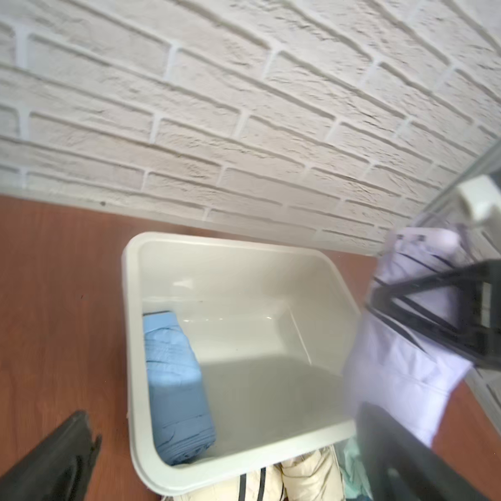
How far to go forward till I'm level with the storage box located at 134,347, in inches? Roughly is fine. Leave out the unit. 4
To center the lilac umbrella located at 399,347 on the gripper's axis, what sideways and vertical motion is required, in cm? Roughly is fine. 13 right / 6 down
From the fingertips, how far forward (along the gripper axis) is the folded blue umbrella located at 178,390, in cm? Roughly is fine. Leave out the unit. 16
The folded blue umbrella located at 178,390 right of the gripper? no
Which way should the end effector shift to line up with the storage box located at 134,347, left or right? left
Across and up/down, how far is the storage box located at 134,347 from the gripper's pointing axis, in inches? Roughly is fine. 3 left / 3 down
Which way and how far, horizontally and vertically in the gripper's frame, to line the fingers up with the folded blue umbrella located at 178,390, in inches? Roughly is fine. 2 left / 7 down
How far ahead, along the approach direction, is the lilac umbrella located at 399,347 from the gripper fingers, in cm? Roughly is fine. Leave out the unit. 10
